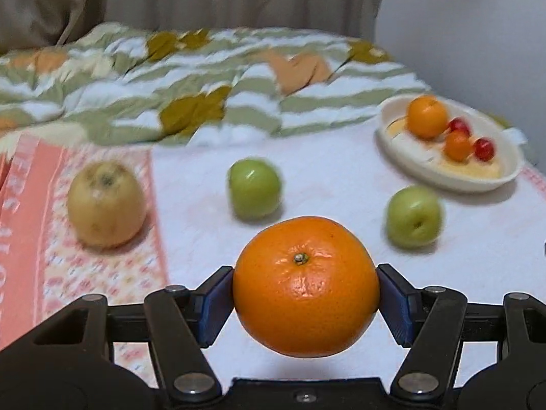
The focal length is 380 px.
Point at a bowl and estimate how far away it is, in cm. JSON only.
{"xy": [509, 157], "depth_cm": 45.7}
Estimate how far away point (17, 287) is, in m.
0.24
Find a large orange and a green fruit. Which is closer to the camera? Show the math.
Large orange: pixel (305, 279), depth: about 12.1 cm
Green fruit: pixel (254, 182), depth: about 32.1 cm
Compare the depths: 12.1 < 32.1
Closer to the camera: large orange
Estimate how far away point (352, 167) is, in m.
0.42
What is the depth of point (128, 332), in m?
0.09
